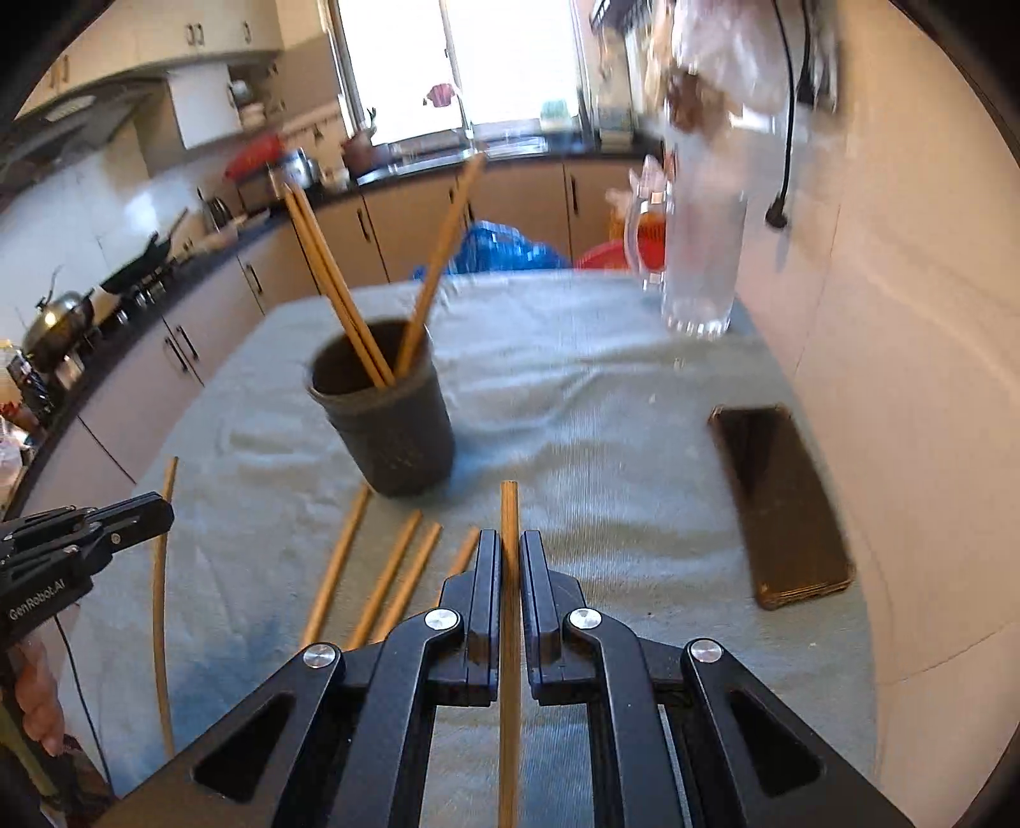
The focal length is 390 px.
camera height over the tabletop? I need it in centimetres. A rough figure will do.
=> 22
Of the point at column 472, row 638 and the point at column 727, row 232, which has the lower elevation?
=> point at column 727, row 232
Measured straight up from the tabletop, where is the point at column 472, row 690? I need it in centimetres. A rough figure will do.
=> 14
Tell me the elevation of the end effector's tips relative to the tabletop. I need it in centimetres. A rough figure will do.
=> 10
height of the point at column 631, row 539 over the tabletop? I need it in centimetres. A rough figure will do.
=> 0
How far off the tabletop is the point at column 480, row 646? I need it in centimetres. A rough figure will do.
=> 14
